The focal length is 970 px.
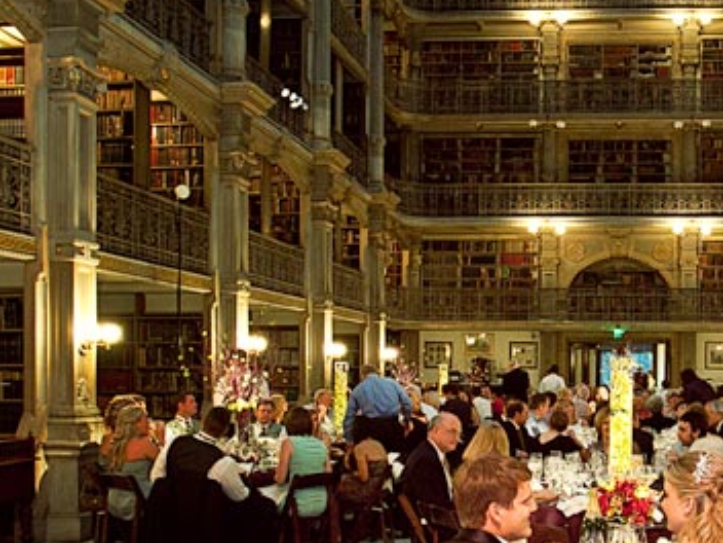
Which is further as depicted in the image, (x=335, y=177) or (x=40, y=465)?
(x=335, y=177)

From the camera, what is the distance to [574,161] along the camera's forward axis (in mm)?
24612

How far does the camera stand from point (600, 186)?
2323cm

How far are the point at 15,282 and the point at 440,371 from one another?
14421mm

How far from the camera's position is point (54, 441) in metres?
9.44

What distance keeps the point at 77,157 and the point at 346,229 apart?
1188 cm

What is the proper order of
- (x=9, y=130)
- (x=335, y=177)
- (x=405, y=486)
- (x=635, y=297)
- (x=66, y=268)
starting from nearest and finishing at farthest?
(x=405, y=486)
(x=66, y=268)
(x=9, y=130)
(x=335, y=177)
(x=635, y=297)

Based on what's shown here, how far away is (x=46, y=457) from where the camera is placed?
371 inches

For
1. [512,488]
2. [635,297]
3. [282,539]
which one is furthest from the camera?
[635,297]

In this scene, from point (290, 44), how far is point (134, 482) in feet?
39.9

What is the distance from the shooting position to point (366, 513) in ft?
28.7

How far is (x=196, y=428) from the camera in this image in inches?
358

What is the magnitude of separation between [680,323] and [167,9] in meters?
14.1

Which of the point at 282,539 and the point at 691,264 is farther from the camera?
the point at 691,264

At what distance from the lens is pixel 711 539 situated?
2.62 meters

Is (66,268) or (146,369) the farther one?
(146,369)

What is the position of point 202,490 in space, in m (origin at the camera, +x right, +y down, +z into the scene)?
(-1.09, 1.56, 7.09)

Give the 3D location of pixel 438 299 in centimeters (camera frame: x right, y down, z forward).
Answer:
(192, 69, 2377)

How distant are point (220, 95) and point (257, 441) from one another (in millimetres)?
6191

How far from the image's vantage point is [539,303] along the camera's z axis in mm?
23238

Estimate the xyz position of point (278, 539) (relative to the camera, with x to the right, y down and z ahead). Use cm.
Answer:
(-65, 217, 794)

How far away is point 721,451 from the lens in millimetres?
6387

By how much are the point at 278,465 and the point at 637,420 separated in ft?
18.8
